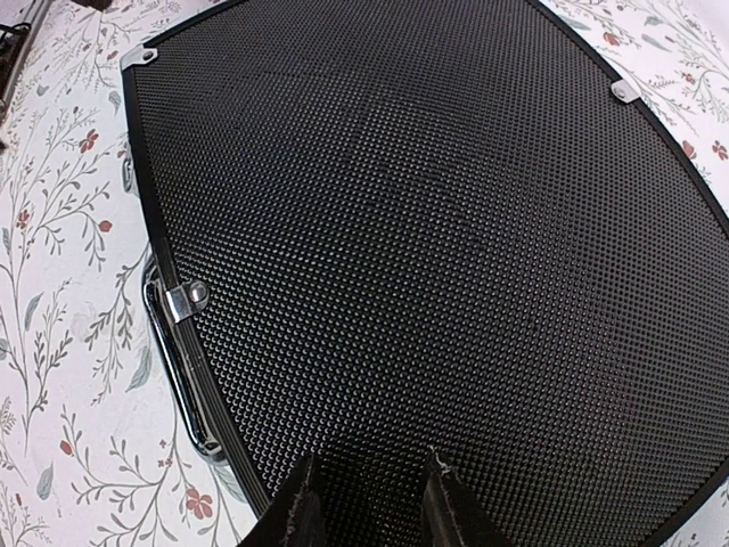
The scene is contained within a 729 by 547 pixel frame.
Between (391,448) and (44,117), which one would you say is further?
(44,117)

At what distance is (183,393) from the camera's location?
0.158 metres

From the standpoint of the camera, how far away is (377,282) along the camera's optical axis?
0.112 m

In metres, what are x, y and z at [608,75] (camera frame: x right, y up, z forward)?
(0.106, 0.085, 0.132)

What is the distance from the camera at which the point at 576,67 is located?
0.133 meters

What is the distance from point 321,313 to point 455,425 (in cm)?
4.9

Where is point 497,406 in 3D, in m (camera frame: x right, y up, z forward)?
(0.036, -0.037, 0.099)

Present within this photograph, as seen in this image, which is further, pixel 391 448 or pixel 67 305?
pixel 67 305

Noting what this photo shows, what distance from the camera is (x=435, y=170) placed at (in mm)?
122

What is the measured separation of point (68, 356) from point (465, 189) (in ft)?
0.728

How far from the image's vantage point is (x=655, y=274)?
0.106m

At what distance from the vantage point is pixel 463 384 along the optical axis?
0.333 ft

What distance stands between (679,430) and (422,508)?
3.43 inches

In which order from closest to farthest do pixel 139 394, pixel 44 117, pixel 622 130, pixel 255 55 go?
pixel 622 130, pixel 255 55, pixel 139 394, pixel 44 117

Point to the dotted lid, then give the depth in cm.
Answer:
(433, 228), 11.6 cm

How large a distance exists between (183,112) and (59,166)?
170mm

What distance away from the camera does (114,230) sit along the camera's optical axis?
19.4 cm

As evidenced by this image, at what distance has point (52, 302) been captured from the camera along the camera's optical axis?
0.603ft
